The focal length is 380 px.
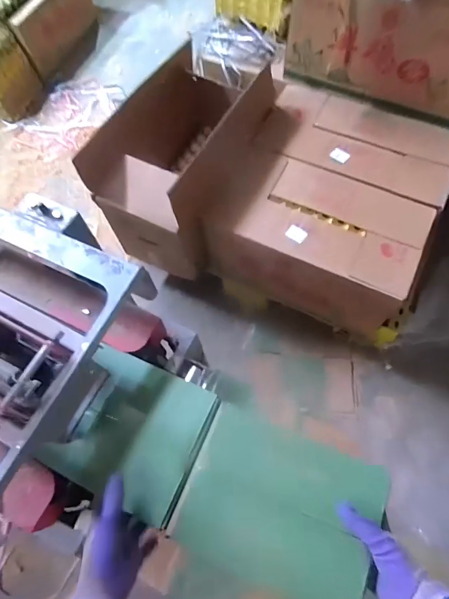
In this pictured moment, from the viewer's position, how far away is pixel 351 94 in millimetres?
1216

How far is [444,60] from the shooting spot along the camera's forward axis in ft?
3.443

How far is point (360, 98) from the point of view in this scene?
1.219 m

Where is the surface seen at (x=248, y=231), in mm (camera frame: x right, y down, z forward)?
(66, -189, 1039)

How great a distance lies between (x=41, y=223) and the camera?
615 millimetres

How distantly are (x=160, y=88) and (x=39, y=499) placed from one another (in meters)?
1.187

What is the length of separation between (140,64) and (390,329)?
6.423ft

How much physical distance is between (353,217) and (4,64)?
1.876 metres

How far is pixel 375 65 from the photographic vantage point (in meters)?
1.131

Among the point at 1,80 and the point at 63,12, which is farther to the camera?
the point at 63,12

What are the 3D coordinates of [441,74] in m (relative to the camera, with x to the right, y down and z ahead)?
(0.624, -0.647, 1.077)

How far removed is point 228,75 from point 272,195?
577 mm

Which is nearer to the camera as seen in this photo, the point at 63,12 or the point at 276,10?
the point at 276,10

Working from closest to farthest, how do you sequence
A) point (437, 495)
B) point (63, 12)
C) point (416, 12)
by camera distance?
point (416, 12), point (437, 495), point (63, 12)

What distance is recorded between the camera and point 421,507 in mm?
1156

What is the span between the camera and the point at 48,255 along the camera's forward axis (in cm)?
59.4

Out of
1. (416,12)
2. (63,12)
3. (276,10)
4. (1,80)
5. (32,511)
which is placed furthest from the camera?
(63,12)

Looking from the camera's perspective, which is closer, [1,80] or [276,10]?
[276,10]

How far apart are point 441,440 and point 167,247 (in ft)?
3.519

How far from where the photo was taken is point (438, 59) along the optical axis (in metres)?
1.055

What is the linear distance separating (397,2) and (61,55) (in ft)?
5.974

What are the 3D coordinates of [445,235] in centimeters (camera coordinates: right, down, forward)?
(81.8, -23.5, 138.7)

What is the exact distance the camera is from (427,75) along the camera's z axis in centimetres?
109.4
